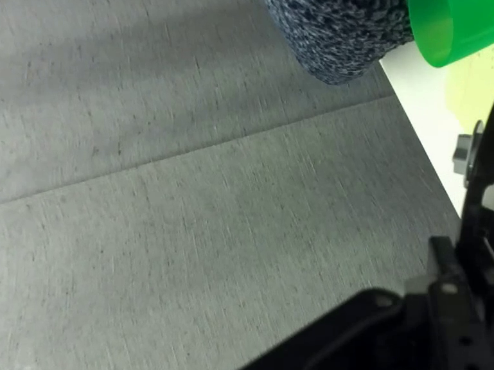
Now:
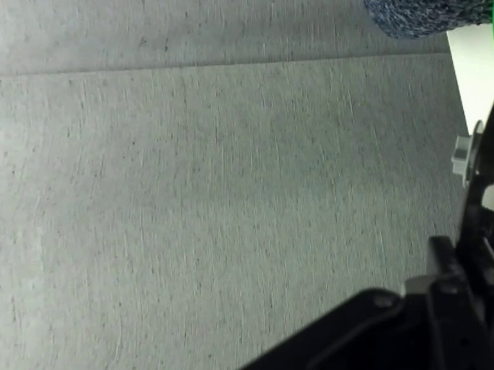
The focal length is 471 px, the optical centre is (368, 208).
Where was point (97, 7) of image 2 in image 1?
[44, 129]
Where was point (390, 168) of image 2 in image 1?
[365, 215]
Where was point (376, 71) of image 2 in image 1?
[329, 127]
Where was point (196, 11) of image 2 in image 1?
[143, 111]
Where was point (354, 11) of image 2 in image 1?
[295, 78]
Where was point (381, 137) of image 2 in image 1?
[349, 187]
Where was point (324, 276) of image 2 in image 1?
hidden
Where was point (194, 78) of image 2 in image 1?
[152, 173]
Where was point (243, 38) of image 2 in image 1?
[193, 125]
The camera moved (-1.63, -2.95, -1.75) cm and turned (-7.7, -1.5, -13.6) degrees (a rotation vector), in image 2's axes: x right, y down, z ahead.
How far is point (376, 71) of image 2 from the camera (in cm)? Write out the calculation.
In image 1: (329, 127)
Lens distortion: small
Corrected for the turn = (329, 127) rotated by (7.7, 1.5, 13.6) degrees = (369, 55)
Disparity in y = 55 - 71 = -16 px
Pixels from centre = 55 - 208 = -153 px
Depth = (focal length · move down - pixels from centre · move ahead) / disparity = (471 · (-2.95) - (-153) · (-1.75)) / (-16) = (-1389.45 - 267.75) / (-16) = -1657.2 / (-16) = 103.6 cm
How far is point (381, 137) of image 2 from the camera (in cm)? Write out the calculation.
In image 1: (349, 187)
Lens distortion: small
Corrected for the turn = (349, 187) rotated by (7.7, 1.5, 13.6) degrees = (374, 121)
Disparity in y = 121 - 137 = -16 px
Pixels from centre = 121 - 208 = -87 px
Depth = (focal length · move down - pixels from centre · move ahead) / disparity = (471 · (-2.95) - (-87) · (-1.75)) / (-16) = (-1389.45 - 152.25) / (-16) = -1541.7 / (-16) = 96.4 cm
